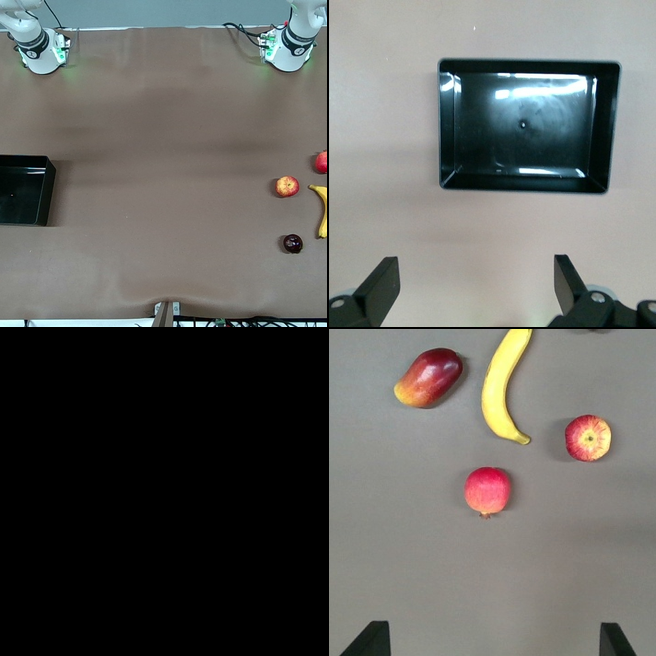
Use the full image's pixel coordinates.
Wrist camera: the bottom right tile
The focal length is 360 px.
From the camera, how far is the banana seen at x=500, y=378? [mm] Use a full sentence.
From the viewpoint of this photo, the banana seen at x=500, y=378 is 571mm away.
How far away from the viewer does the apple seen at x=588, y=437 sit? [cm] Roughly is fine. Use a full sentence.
The apple seen at x=588, y=437 has a depth from the camera of 54cm.
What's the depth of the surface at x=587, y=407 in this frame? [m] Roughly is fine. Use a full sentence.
Measured from the camera, the surface at x=587, y=407 is 0.59m away.
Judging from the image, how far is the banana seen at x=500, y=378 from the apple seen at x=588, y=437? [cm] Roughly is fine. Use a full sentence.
The vector from the banana seen at x=500, y=378 to the apple seen at x=588, y=437 has a length of 17cm.
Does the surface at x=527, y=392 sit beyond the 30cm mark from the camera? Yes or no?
yes
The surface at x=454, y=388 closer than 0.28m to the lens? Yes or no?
no
